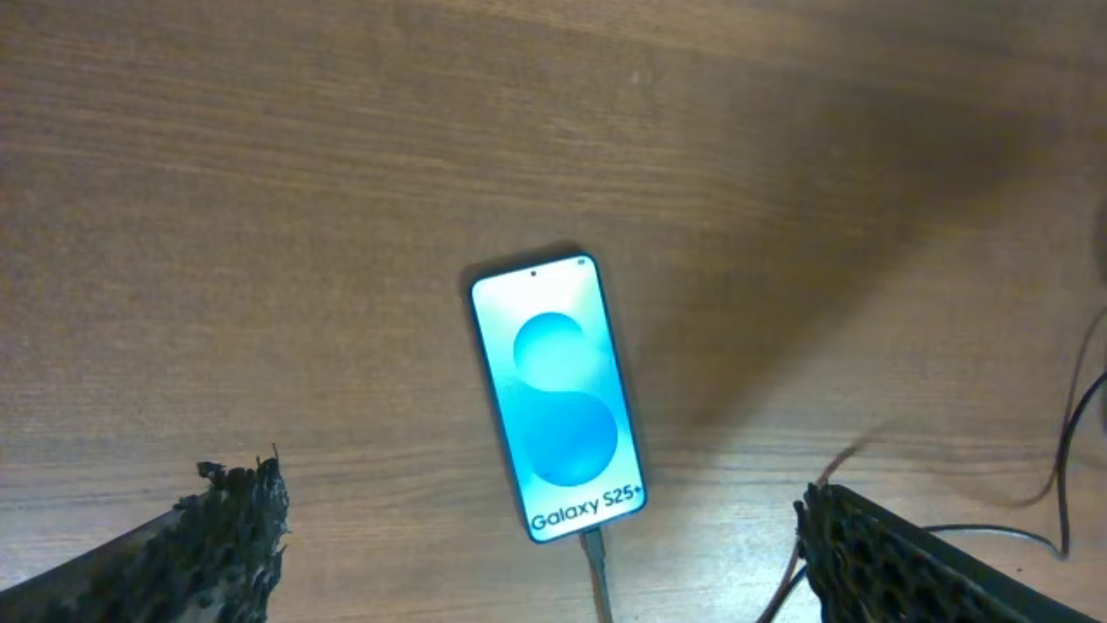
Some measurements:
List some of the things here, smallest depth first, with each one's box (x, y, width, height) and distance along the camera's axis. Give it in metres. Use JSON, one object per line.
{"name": "blue smartphone", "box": [470, 253, 177, 290], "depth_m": 0.320}
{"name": "black charging cable", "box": [581, 526, 33, 97], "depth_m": 0.340}
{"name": "black charging cable", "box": [758, 372, 349, 251], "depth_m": 0.442}

